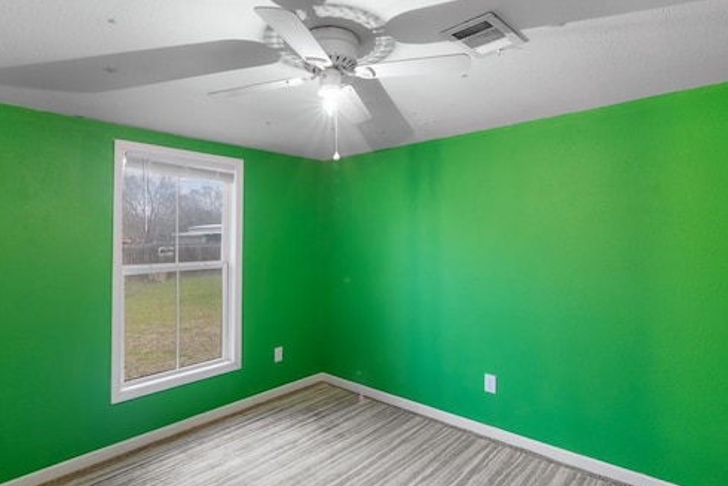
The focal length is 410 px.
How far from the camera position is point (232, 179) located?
11.2 feet

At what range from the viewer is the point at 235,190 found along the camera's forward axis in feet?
11.2

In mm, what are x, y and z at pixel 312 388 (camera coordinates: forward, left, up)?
(3908, 504, -1408)

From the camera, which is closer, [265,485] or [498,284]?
[265,485]

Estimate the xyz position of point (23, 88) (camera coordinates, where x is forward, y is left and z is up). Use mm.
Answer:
(2030, 1792, 811)

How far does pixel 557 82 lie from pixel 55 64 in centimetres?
245

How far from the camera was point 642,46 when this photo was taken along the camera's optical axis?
1.81 metres

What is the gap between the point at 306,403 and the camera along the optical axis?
11.7 feet

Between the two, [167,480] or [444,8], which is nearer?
[444,8]

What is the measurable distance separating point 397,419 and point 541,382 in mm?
1149

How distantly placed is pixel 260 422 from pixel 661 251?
9.72 ft

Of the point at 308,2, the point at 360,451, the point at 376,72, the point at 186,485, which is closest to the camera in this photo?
the point at 308,2

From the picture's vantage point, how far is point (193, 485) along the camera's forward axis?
236 cm

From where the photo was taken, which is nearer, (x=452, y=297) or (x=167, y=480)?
(x=167, y=480)

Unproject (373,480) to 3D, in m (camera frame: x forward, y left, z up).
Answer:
(2.47, -0.05, -1.44)

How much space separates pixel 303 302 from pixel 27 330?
7.07 feet

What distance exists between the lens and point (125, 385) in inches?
110

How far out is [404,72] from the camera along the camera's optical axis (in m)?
1.66

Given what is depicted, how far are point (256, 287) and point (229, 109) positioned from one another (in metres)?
1.63

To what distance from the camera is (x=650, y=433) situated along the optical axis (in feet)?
8.06

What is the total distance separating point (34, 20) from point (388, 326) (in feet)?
10.1

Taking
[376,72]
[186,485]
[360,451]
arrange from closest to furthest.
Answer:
[376,72]
[186,485]
[360,451]

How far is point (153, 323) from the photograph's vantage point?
10.7 feet
